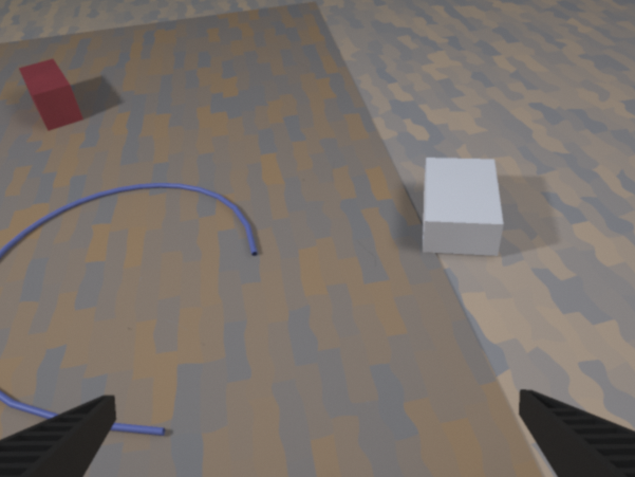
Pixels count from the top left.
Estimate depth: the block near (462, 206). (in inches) 11.2in from the camera.
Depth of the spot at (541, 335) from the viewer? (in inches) Roughly 9.9in from the viewpoint.
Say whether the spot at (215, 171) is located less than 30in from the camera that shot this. yes
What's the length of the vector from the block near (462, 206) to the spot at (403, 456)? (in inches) The distance is about 5.0in.
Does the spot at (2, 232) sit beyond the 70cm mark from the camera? no
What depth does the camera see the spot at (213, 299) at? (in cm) That's 27.9cm.
